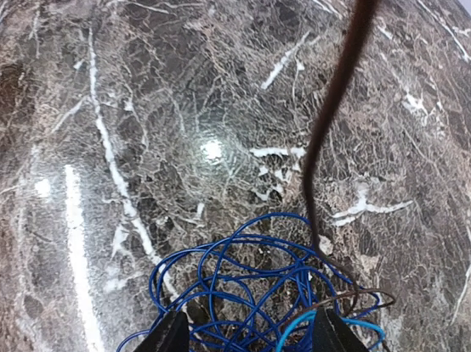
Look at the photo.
Q1. Robot, how far forward along the approach axis is the marble from your fingertips? A rough figure will do. Tell me briefly.
A1. Approx. 15 centimetres.

Q2. How do I reposition the tool tip sideways and up or down so it's aimed at the marble? A rough figure will do. Use a full sentence.
A2. Move the gripper 7 centimetres to the left and 5 centimetres up.

